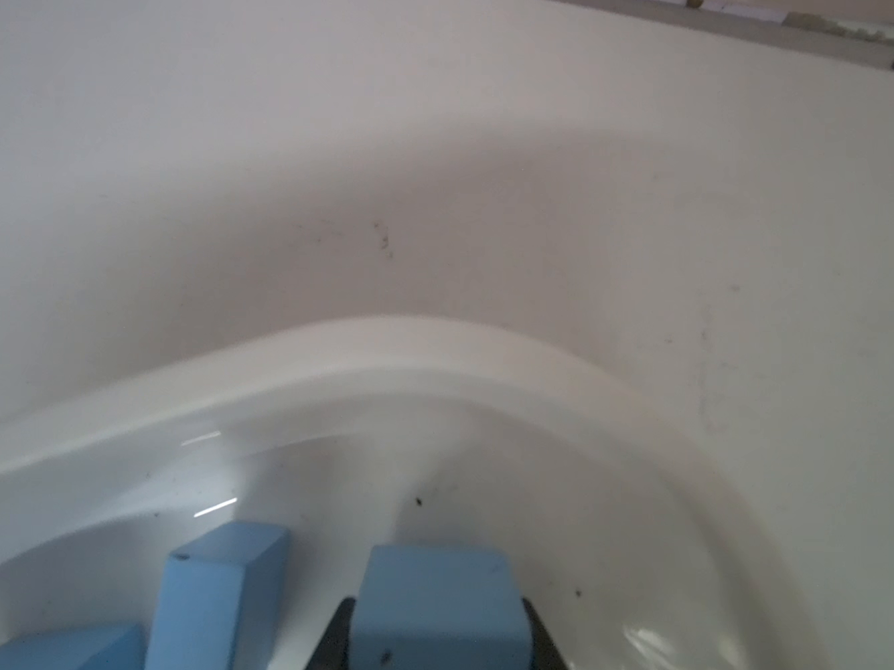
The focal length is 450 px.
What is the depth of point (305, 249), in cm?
11.9
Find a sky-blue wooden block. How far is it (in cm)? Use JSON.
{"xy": [440, 635], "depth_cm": 7.5}
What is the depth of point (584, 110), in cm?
12.7
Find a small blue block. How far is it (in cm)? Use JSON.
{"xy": [221, 579], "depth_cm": 8.1}
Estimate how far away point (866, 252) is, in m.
0.125
